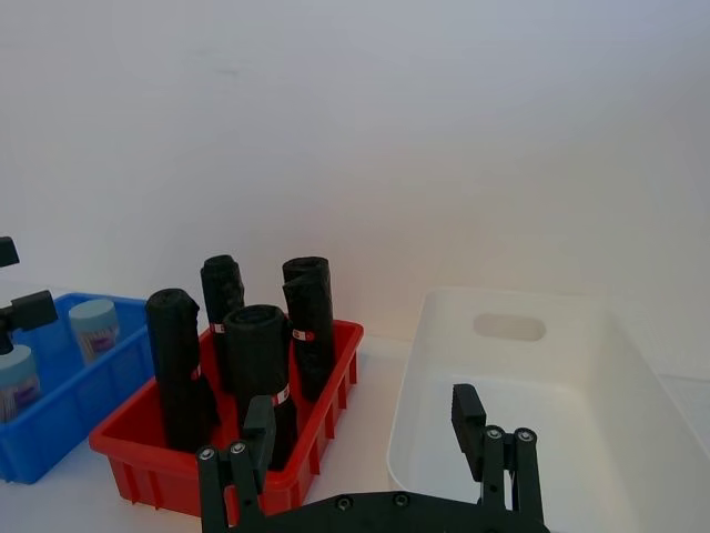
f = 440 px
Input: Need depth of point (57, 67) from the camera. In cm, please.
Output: 61.2 cm
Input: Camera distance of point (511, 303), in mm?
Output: 490 mm
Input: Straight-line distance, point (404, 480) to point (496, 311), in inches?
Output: 8.4 in
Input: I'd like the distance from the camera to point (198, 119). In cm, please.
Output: 58.3 cm
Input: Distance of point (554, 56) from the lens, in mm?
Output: 443 mm
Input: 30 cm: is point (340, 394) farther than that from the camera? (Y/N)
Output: Y
